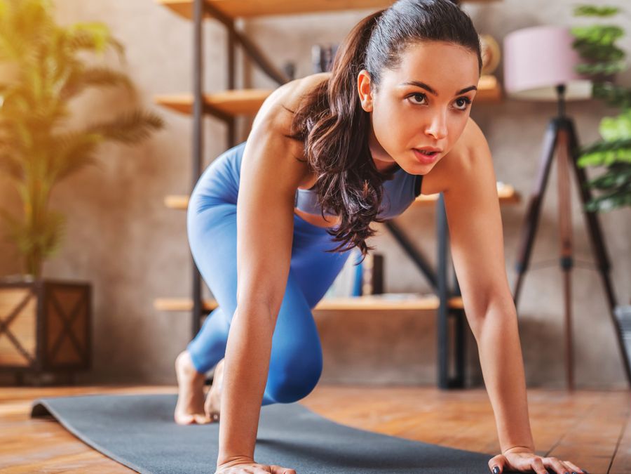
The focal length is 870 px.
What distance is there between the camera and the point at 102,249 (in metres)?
4.18

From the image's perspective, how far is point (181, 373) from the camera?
212cm

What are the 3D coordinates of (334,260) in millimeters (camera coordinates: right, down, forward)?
(39, 49, 1830)

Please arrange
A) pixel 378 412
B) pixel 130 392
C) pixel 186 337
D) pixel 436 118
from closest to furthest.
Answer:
1. pixel 436 118
2. pixel 378 412
3. pixel 130 392
4. pixel 186 337

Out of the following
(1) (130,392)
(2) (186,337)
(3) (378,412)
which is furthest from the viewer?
(2) (186,337)

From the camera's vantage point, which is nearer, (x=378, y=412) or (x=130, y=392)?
(x=378, y=412)

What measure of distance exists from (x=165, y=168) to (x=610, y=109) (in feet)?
6.68

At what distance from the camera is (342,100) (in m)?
1.32

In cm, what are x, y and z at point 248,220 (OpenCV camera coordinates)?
(-10, -2, 132)

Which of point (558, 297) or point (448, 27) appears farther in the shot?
point (558, 297)

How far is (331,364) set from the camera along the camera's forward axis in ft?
12.7

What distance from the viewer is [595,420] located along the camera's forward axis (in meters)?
2.27

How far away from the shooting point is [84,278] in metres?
4.19

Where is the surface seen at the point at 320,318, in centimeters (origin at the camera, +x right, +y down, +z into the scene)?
(2, 37, 390)

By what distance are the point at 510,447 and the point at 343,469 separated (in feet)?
0.94

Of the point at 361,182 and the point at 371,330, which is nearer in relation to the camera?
the point at 361,182

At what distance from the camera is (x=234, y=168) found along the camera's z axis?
180cm

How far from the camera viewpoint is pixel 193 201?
187 centimetres

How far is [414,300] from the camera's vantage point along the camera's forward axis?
11.3 feet

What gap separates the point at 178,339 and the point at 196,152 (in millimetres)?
964

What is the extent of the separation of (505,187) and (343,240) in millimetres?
1924

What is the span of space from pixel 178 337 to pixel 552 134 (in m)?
1.93

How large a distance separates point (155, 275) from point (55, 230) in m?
0.50
